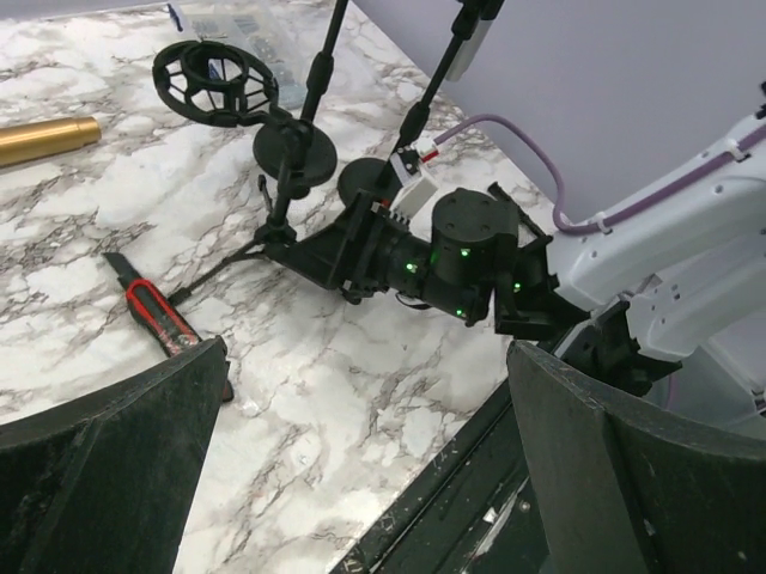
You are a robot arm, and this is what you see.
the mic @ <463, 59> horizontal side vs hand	right
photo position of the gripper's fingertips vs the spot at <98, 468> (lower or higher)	higher
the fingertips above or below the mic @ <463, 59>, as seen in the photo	below
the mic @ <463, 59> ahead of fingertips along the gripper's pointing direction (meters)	0.413
